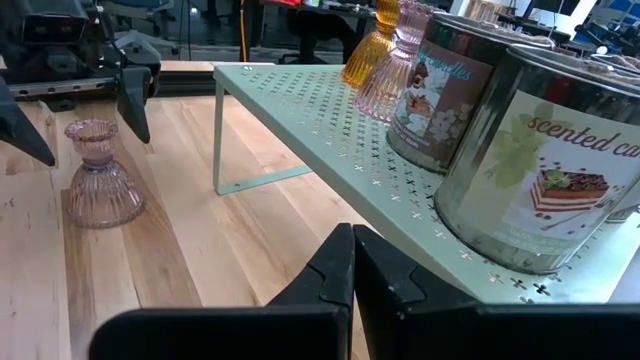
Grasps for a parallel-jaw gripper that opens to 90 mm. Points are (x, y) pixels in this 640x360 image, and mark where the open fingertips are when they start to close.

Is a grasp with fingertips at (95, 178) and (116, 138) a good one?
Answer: Yes

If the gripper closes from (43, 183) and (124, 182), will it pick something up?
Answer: No

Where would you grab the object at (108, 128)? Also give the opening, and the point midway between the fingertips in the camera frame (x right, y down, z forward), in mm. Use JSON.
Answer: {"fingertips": [[51, 154], [136, 164]], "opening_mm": 70, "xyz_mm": [-213, -20, 295]}

